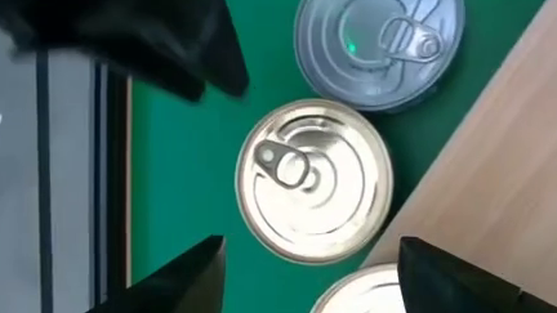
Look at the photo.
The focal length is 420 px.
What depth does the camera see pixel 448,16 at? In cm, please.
20.2 cm
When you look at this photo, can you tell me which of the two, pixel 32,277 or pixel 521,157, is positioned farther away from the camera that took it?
Pixel 32,277
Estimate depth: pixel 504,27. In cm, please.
21.8 cm
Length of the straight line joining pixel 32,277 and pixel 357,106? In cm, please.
174.6 cm
